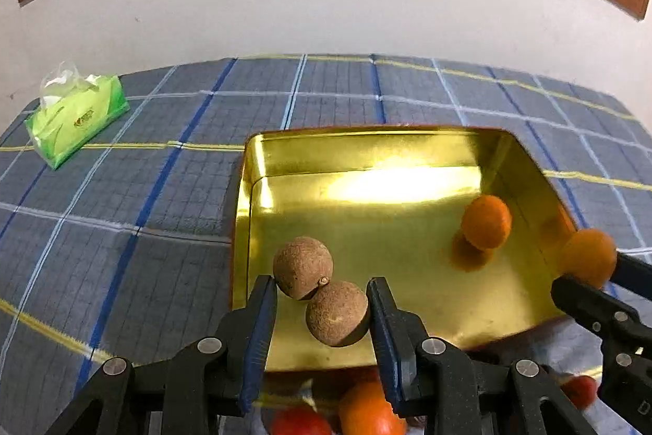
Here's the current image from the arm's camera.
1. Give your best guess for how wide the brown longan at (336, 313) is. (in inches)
Somewhere near 0.8 inches.
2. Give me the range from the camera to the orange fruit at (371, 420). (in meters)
It's 0.122 meters away.
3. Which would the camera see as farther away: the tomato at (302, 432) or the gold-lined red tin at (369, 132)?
Farther: the gold-lined red tin
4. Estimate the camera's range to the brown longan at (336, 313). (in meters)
0.101 meters.
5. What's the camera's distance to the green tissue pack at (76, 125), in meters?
I'd estimate 0.295 meters.
